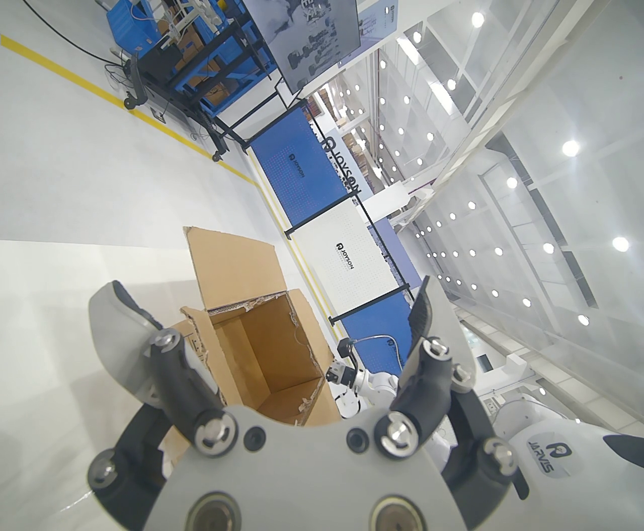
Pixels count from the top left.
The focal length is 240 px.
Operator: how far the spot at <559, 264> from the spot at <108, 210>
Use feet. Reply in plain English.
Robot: I get 22.7 feet.
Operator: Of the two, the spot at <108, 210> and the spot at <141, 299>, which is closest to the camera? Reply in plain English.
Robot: The spot at <141, 299> sits closer.
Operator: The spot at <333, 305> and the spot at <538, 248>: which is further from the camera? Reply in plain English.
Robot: The spot at <538, 248> is the more distant one.
